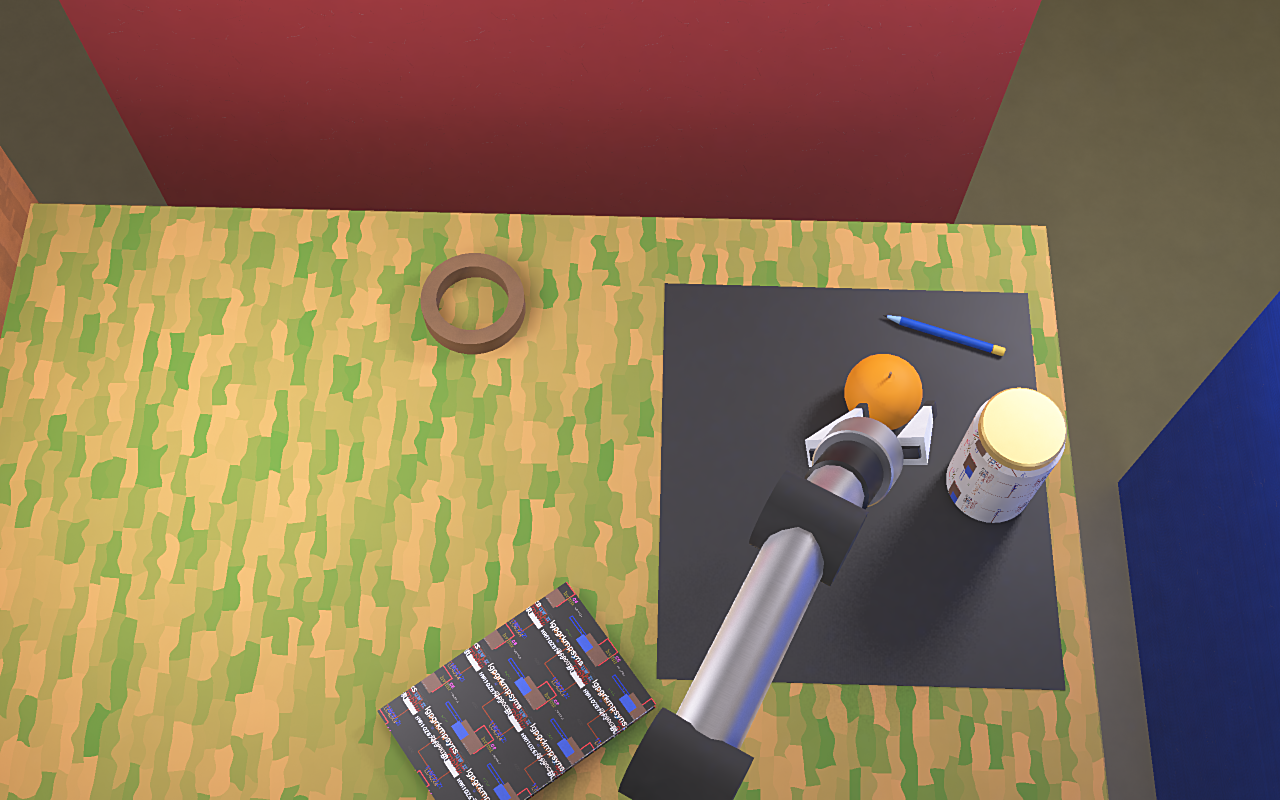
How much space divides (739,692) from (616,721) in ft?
1.280

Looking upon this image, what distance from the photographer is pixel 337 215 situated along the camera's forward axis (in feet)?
5.276

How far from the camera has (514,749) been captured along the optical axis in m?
1.355

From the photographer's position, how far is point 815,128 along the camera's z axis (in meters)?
1.929

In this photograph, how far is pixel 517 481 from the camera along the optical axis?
4.860 ft

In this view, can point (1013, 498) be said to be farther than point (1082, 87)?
No

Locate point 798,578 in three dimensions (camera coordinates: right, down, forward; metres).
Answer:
(0.115, 0.129, 1.063)

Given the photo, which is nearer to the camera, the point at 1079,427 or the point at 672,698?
the point at 672,698

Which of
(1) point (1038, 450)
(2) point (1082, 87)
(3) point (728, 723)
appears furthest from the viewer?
(2) point (1082, 87)

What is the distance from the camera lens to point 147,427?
4.927 ft

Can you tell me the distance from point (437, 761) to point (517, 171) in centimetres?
94.5

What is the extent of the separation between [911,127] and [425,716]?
1021 mm

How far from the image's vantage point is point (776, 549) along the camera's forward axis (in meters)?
1.077

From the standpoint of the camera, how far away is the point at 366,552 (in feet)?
4.753

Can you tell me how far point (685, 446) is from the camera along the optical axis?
149.8cm

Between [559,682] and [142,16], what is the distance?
0.961 meters

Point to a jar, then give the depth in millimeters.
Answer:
[1006,454], 1336 millimeters

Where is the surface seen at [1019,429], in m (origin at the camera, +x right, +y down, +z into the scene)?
(0.348, 0.027, 1.347)
